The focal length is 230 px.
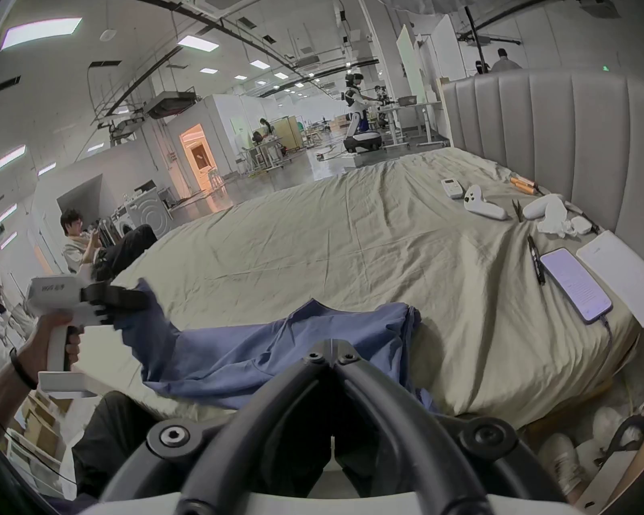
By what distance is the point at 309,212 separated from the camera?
2.573 feet

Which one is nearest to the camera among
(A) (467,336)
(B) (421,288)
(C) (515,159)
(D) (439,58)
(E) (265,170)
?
(A) (467,336)

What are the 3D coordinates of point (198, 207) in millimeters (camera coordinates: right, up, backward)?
(-2973, 1154, -4886)

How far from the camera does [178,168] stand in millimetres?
6606

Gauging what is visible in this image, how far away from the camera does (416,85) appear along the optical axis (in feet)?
9.934

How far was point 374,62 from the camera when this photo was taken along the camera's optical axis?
5048 millimetres

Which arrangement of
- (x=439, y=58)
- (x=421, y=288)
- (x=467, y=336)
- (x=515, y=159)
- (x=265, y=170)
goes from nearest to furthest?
(x=467, y=336), (x=421, y=288), (x=515, y=159), (x=439, y=58), (x=265, y=170)

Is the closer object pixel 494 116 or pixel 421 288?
pixel 421 288

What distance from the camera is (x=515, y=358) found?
200 millimetres

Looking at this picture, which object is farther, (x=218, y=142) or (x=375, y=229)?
(x=218, y=142)

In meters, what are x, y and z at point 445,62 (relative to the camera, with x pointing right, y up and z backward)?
(1.605, 2.557, -1.950)

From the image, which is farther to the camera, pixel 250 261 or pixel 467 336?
pixel 250 261

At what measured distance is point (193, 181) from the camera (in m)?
6.801

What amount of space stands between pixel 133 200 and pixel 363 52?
23.398 feet

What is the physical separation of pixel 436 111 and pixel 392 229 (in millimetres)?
4086

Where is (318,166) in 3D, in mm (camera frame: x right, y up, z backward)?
(-83, 1746, -4147)

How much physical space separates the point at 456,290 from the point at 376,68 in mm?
7636

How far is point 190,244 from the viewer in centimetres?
94.9

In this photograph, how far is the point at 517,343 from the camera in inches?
8.41

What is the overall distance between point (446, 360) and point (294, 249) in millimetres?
453

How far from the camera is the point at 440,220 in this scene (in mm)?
496

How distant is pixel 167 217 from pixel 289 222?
277.8 centimetres

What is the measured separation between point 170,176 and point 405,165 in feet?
26.397
